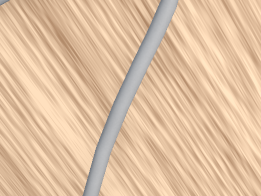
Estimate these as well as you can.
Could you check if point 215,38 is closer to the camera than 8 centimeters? no
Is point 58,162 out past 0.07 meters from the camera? yes
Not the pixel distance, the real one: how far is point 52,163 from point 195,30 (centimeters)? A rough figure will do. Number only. 9
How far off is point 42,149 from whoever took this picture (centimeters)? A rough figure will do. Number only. 17
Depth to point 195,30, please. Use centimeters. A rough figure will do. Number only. 14
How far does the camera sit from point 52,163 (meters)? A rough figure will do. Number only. 0.17
